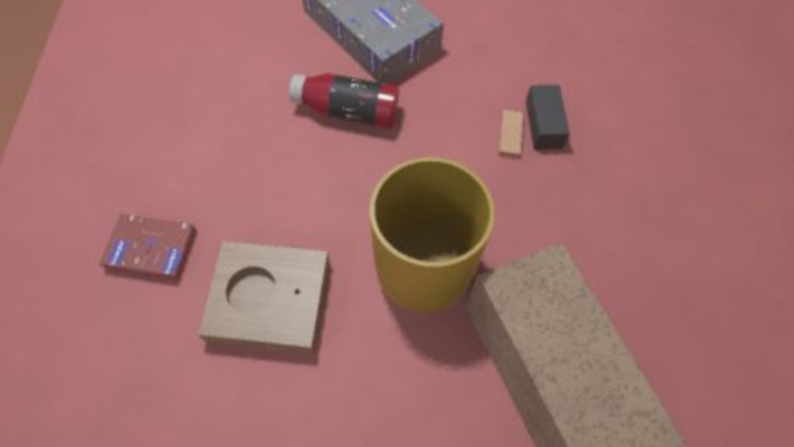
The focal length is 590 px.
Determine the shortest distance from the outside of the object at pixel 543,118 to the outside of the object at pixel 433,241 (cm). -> 13.0
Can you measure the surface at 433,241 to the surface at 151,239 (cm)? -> 26.7
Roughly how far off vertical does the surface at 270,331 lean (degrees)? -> 90
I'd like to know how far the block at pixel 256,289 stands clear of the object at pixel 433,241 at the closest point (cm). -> 4.3
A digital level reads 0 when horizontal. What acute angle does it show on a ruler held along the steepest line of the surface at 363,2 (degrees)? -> 0
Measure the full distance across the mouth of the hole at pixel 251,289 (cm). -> 4.5
